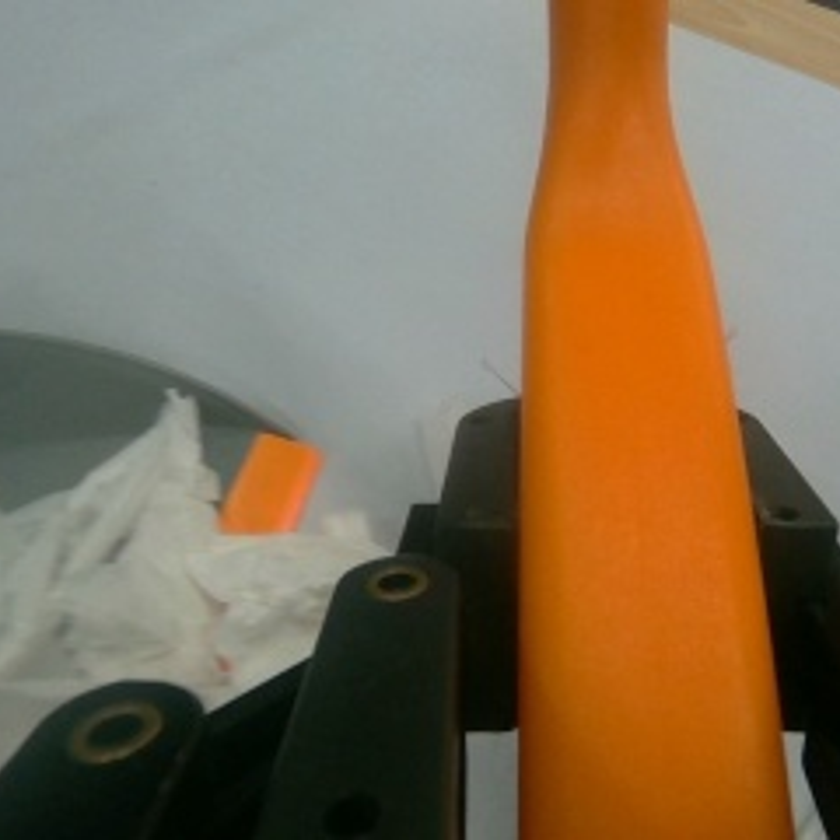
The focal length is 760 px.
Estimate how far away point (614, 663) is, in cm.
6.7
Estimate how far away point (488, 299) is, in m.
0.233
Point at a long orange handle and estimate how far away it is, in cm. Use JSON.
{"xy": [652, 743], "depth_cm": 6.4}
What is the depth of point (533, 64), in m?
0.313
